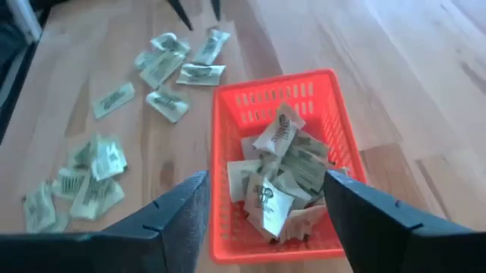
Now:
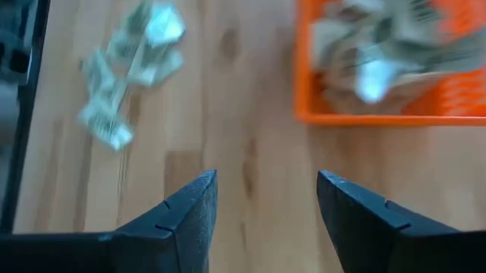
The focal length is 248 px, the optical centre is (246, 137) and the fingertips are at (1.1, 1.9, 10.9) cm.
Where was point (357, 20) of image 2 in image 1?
[264, 156]
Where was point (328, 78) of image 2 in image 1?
[247, 206]
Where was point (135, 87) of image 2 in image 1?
[77, 221]
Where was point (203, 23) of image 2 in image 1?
[146, 156]
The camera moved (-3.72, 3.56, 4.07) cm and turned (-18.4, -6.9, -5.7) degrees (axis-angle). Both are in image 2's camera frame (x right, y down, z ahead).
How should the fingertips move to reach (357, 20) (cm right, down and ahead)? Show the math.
Same point in image 1: (264, 156)
Lens distortion: small
Corrected for the turn = (264, 156) rotated by (18.4, 6.9, 5.7) degrees = (298, 78)
Disparity in x = 298 - 357 = -59 px
Pixels from centre = 298 - 246 = 52 px
Depth = (focal length × move right - pixels from centre × move ahead) / disparity = (248 × (-3.72) - 52 × 4.07) / (-59) = (-922.56 - 211.64) / (-59) = -1134.2 / (-59) = 19.2 cm
Right of the camera ≈ 8.7 cm
Down from the camera ≈ -9.3 cm
Offset = (right, down, depth) - fingertips = (8.7, -9.3, 19.2) - (1.1, 1.9, 10.9) = (7.6, -11.2, 8.3) cm
If I closed now, would that point be between the fingertips? no
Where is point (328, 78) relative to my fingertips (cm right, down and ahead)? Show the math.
Same point in image 1: (247, 206)
Lens distortion: small
Corrected for the turn = (247, 206) rotated by (18.4, 6.9, 5.7) degrees = (274, 126)
Disparity in x = 274 - 328 = -54 px
Pixels from centre = 274 - 246 = 28 px
Depth = (focal length × move right - pixels from centre × move ahead) / disparity = (248 × (-3.72) - 28 × 4.07) / (-54) = (-922.56 - 113.96) / (-54) = -1036.52 / (-54) = 19.2 cm
Right of the camera = (x - centre x) × depth / focal length = (328 - 246) × 19.2 / 248 = 6.3 cm
Down from the camera = (y - centre y) × depth / focal length = (78 - 137) × 19.2 / 248 = -4.6 cm
Offset = (right, down, depth) - fingertips = (6.3, -4.6, 19.2) - (1.1, 1.9, 10.9) = (5.2, -6.5, 8.3) cm
If I closed now, would that point be between the fingertips? no
